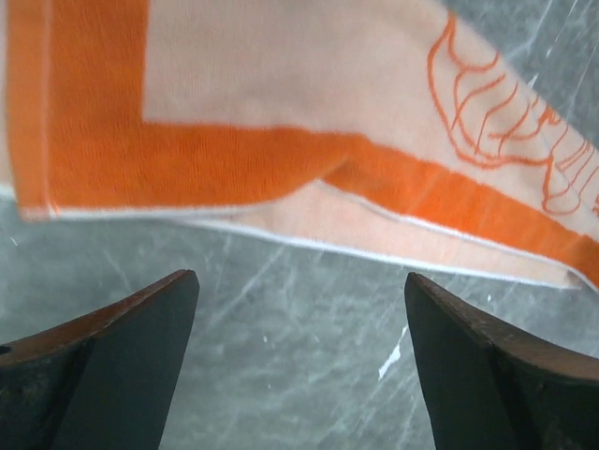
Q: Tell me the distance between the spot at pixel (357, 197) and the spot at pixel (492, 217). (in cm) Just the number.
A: 17.4
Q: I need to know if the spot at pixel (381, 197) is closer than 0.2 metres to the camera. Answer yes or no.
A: No.
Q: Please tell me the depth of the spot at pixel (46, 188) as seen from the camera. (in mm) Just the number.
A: 186
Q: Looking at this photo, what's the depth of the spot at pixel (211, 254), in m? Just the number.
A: 0.254
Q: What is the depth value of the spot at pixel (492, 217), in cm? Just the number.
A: 38.5
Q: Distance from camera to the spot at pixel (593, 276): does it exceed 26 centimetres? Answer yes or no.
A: Yes.
